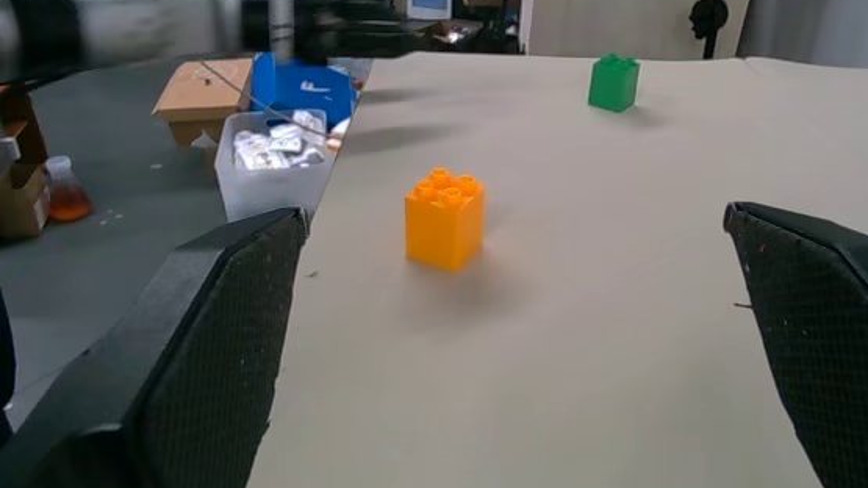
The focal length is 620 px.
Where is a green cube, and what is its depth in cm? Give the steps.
Pixel: (613, 75)
Endpoints: (610, 109), (618, 56)
Size in the image = sqrt((618 - 610)**2 + (109 - 56)**2) = 54 px
Physical size ~ 4.8 cm
Depth = focal length * physical size / size in the image = 620 * 4.8 / 54 = 55.1 cm
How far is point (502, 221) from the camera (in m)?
0.372
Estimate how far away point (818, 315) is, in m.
0.076
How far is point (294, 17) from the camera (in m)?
0.472
